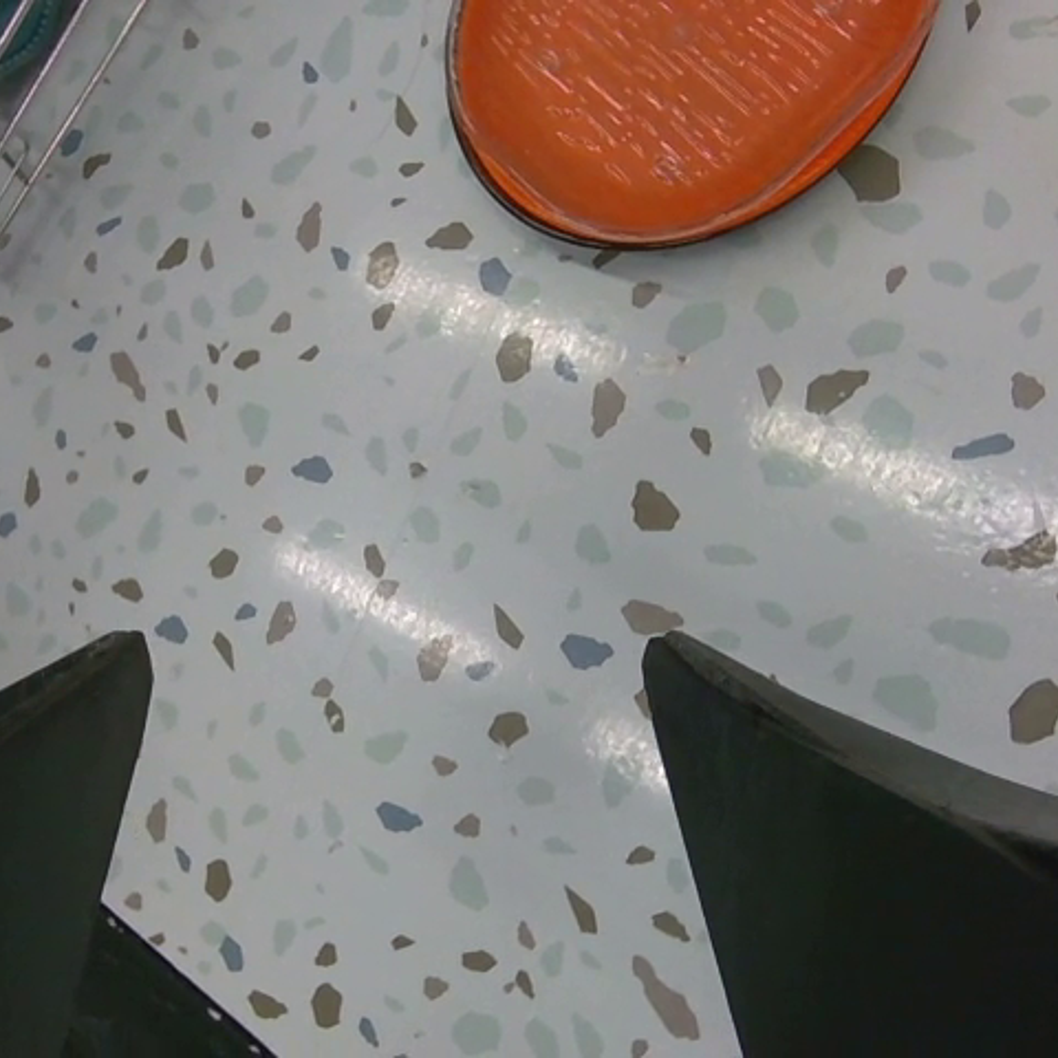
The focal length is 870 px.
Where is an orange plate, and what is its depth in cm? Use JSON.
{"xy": [631, 122], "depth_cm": 29.1}
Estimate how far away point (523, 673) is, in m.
0.325
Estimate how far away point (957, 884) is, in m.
0.065
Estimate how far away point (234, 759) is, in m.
0.381
